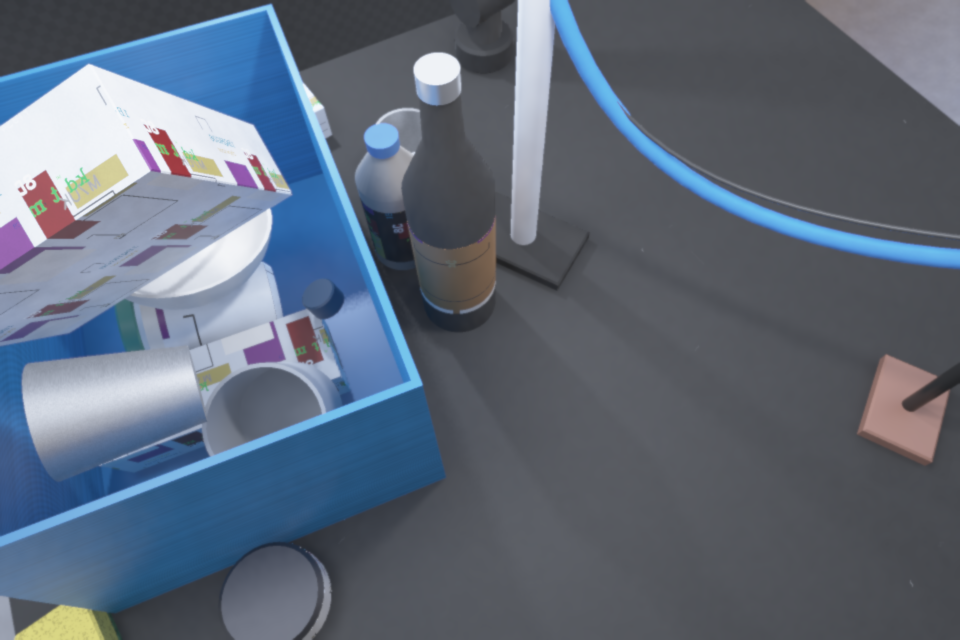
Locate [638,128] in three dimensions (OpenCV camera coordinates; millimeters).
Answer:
(123, -149, 505)

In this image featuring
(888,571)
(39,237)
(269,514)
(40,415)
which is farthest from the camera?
(888,571)

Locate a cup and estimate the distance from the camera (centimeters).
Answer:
[108, 405], 40.9 centimeters

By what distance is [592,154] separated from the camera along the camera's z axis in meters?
0.781

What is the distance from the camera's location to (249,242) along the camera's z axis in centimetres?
59.6

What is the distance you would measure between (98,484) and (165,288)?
0.191 metres

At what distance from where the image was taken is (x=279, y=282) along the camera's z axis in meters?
0.700

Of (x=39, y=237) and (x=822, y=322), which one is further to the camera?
(x=822, y=322)

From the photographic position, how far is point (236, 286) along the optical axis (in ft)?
1.765

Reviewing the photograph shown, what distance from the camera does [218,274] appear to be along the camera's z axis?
1.918ft

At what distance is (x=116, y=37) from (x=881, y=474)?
109.6 cm

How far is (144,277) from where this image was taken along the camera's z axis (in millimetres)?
476

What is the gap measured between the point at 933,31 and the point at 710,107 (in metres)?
2.031

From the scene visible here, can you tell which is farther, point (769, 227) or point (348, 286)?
point (348, 286)

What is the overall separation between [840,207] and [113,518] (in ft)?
2.485

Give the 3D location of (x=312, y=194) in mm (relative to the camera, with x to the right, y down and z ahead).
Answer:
(-195, -146, 757)

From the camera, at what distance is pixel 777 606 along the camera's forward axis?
1.776ft

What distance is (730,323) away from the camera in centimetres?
66.8

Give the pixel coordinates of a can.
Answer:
(275,595)
